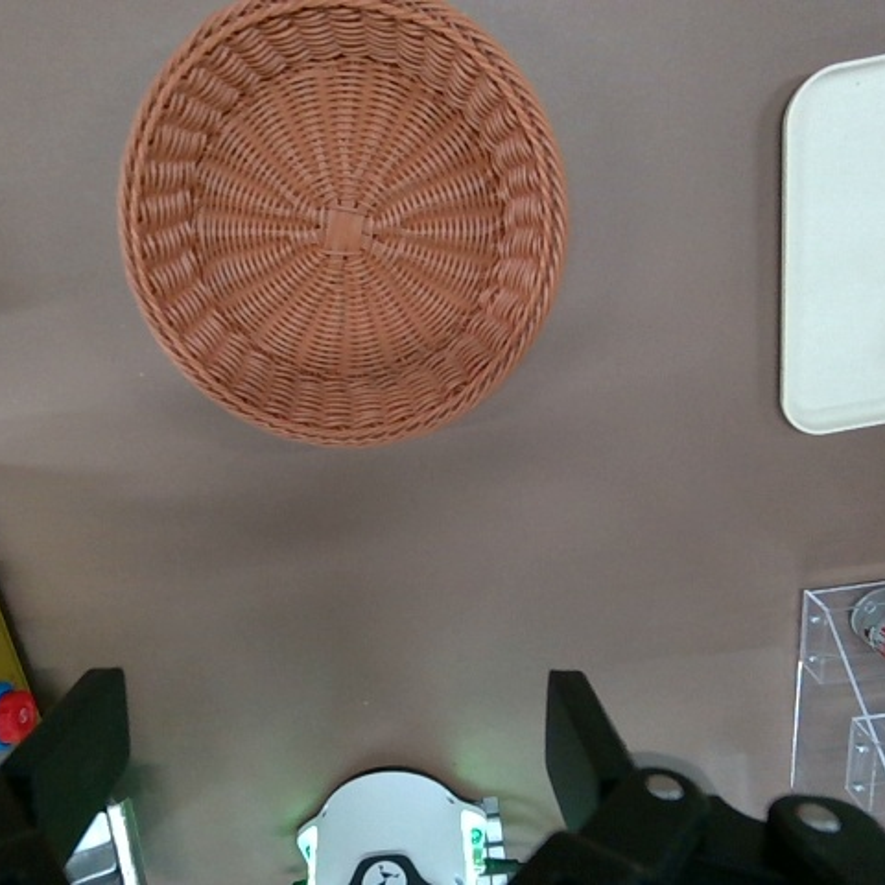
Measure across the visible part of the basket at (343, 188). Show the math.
Physical span ≈ 28.9 cm
Opposite edges: (120, 223), (566, 223)
Span in pixels = 566 - 120 = 446 px
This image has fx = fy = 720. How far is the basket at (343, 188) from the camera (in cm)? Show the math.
Depth = focal length * physical span / span in pixels = 720 * 28.9 / 446 = 46.7 cm
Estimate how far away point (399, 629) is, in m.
0.638
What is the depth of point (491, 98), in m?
0.449
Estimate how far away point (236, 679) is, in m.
0.654
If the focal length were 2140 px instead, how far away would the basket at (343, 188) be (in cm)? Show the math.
Depth = focal length * physical span / span in pixels = 2140 * 28.9 / 446 = 138.7 cm
